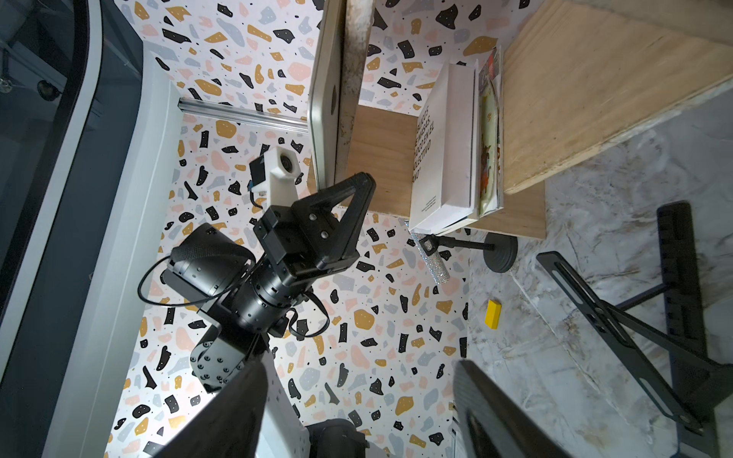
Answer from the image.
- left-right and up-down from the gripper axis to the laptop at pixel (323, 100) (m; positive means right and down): [-0.02, -0.08]
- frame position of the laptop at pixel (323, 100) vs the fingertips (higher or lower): higher
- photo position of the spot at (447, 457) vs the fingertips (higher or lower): lower
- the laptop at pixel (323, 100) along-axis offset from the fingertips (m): 0.11
